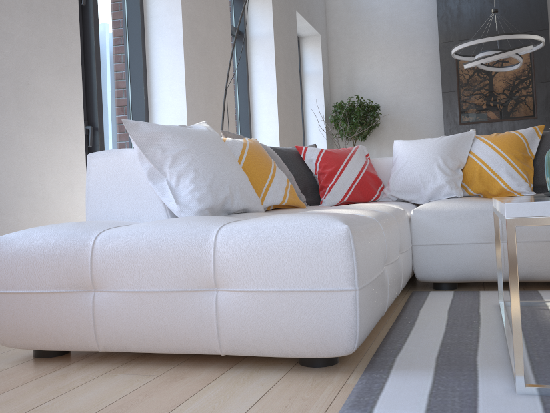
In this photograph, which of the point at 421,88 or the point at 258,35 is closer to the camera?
the point at 258,35

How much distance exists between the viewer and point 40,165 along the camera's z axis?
3105 millimetres

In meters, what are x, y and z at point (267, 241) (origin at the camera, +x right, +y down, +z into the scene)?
(-0.02, 0.10, 1.65)

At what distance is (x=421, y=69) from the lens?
8979 mm

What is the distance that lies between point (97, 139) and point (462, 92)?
5975 mm

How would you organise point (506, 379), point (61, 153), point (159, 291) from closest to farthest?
point (506, 379) → point (159, 291) → point (61, 153)

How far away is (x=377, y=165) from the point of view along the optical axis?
150 inches

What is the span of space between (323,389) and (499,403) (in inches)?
16.7

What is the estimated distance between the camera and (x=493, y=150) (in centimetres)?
333

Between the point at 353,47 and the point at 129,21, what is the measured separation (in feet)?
17.2

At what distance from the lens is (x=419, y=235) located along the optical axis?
282cm

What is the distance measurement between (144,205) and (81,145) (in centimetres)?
126

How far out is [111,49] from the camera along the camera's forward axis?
4.55 m

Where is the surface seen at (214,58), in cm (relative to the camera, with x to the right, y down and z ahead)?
(-54, -132, 523)

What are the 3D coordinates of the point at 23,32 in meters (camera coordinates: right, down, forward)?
(-1.28, -0.89, 3.02)

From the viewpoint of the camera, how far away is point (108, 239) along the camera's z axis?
6.03 ft

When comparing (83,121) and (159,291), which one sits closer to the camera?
(159,291)

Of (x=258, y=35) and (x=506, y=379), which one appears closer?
(x=506, y=379)

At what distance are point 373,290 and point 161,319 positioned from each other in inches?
24.8

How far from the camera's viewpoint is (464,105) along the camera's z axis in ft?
27.8

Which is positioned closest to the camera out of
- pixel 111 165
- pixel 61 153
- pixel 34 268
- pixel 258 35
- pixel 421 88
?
pixel 34 268

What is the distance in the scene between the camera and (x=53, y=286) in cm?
187

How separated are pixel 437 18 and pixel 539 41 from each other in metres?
1.46
